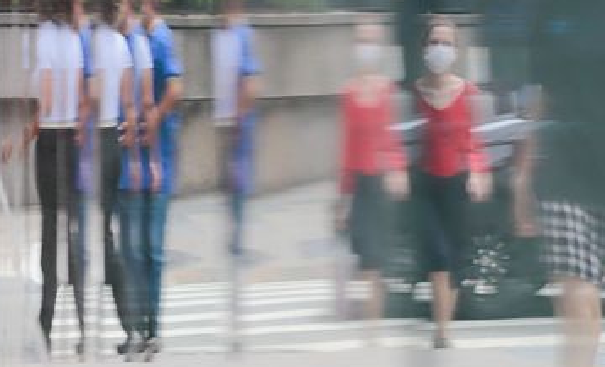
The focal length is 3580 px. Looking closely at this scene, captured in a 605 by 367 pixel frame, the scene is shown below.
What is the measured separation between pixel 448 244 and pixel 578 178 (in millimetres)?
157

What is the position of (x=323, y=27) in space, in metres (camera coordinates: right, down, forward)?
(0.02, -0.14, 3.32)

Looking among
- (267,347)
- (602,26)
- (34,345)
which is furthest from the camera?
(34,345)

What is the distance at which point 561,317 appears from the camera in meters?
3.08

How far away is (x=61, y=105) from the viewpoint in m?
4.85

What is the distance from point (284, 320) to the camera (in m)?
3.42

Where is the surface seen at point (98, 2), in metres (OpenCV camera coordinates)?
(-0.25, -0.22, 4.40)

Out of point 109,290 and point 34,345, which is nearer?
point 109,290

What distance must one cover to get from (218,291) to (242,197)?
0.14 m

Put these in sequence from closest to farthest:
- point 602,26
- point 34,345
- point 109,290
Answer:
point 602,26
point 109,290
point 34,345

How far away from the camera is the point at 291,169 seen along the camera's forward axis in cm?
339

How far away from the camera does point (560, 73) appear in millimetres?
2983

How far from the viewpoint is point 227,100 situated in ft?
11.8

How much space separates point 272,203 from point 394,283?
30 cm

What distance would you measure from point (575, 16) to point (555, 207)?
17cm

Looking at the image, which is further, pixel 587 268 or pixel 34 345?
pixel 34 345

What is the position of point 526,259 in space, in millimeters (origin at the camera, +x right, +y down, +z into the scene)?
(190, 65, 3045)

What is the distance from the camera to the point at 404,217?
10.3ft

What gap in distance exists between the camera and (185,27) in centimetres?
377

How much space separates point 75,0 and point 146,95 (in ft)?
2.90

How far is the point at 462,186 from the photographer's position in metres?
3.08

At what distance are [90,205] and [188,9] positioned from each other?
662 mm
